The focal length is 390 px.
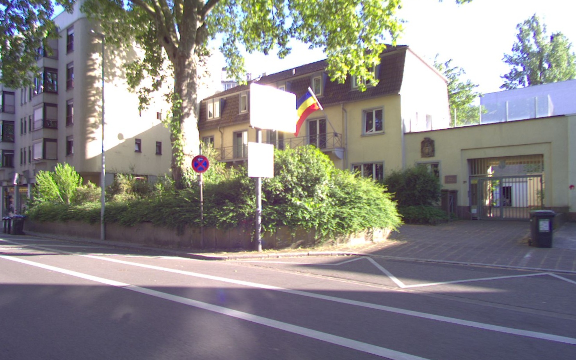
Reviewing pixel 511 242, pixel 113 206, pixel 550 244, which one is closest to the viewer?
pixel 550 244

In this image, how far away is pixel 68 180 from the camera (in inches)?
868

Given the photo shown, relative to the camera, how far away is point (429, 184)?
802 inches

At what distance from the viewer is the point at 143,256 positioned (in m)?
13.1

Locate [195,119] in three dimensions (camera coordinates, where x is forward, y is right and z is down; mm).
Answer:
(15777, -3810, -2406)

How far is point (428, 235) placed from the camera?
53.8 ft

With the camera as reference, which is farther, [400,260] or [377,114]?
[377,114]

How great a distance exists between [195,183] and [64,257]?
5445 mm

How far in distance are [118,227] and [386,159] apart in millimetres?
15769

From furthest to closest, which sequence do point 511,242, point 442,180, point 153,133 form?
point 153,133
point 442,180
point 511,242

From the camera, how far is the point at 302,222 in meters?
12.2

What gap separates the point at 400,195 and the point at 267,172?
1124cm

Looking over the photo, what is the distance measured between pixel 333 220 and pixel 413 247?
9.18 ft

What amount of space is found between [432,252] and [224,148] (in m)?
22.5

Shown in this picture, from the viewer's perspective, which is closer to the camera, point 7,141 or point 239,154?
point 239,154

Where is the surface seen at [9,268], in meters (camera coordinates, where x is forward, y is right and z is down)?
(10.15, -7.77, 2.42)

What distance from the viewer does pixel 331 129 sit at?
2620 cm

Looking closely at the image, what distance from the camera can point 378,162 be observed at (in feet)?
79.6

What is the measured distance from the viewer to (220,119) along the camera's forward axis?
32.9 m

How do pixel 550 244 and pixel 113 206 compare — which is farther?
pixel 113 206

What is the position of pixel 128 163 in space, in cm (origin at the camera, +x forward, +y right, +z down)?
(2824, -1194, -121)

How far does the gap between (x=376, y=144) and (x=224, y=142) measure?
13.1 meters

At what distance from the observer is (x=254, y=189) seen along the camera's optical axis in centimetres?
1305
